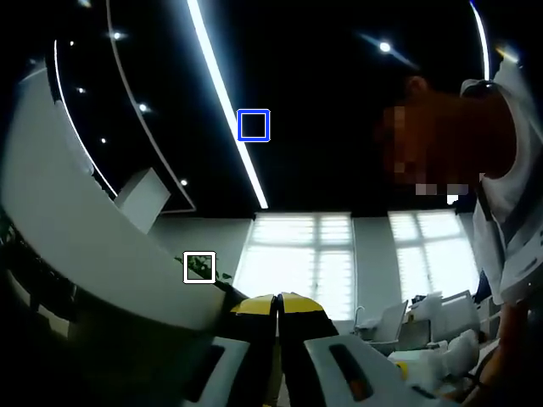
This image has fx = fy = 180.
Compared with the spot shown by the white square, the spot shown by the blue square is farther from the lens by 1.40 m.
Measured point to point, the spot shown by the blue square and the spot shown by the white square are 2.05 m apart.
